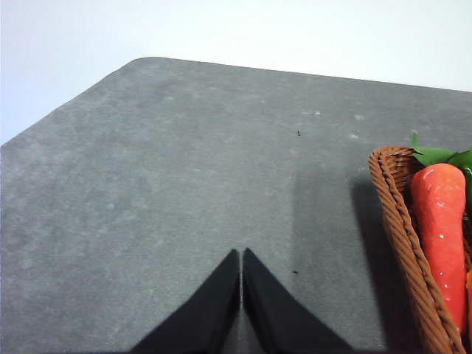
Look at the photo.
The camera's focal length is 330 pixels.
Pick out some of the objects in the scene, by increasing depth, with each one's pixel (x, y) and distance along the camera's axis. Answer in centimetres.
1. red plastic vegetable: [438, 190]; 27.0 cm
2. green vegetable: [427, 156]; 30.4 cm
3. brown wicker basket: [392, 168]; 31.4 cm

